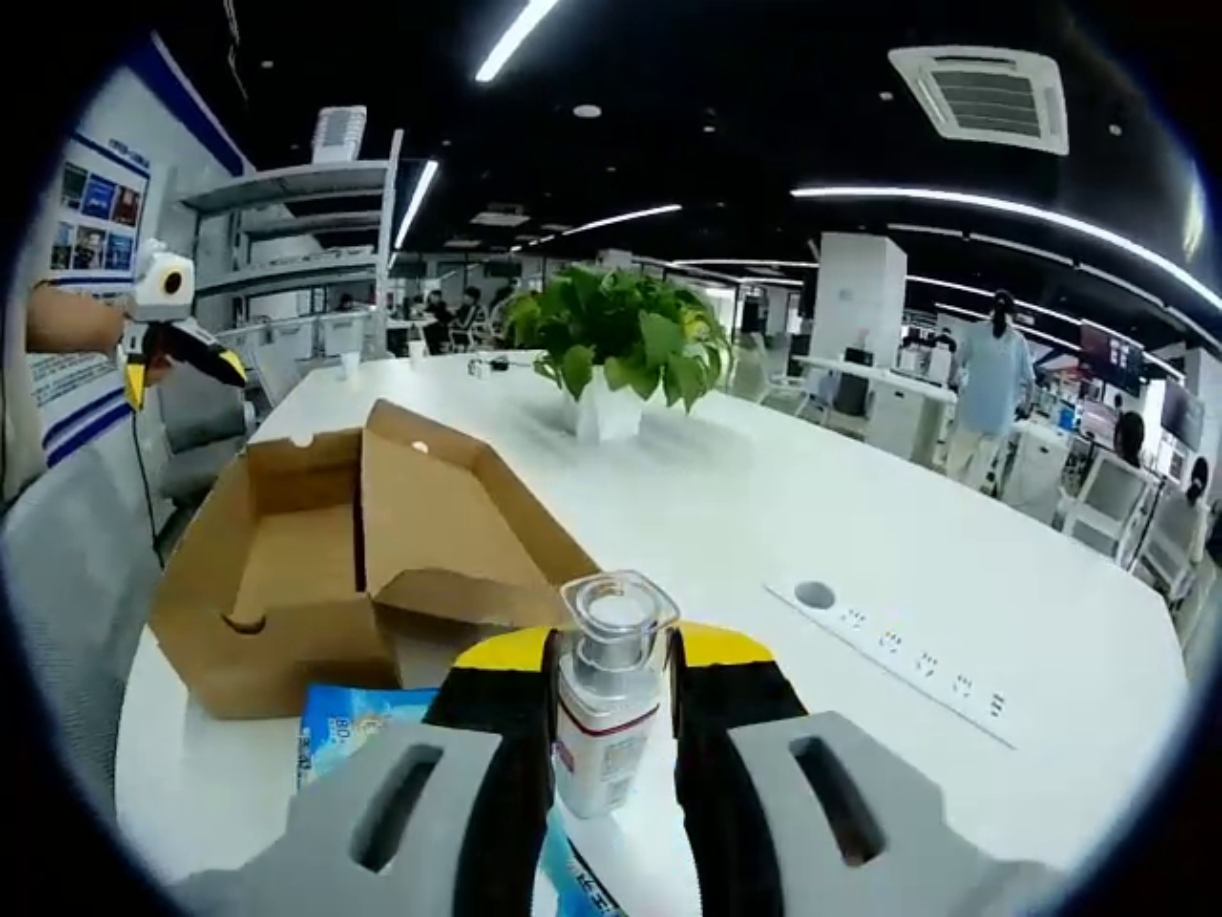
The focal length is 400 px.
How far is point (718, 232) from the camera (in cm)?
513.9
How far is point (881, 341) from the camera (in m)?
4.244
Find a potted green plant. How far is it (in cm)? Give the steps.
Location: (621, 344)
Edge pixels: (576, 265), (654, 395)
Size in the image = √((654 - 576)² + (395 - 265)²) = 152 px
Real size ≈ 22.3 cm
Distance from the camera = focal length · real size / size in the image = 400 · 22.3 / 152 = 58.7 cm
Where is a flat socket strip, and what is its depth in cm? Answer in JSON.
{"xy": [898, 650], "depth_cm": 23.8}
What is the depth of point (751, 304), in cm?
528.5
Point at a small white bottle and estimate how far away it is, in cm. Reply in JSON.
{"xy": [608, 736], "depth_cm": 9.5}
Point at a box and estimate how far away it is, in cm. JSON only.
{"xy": [325, 554], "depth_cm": 30.2}
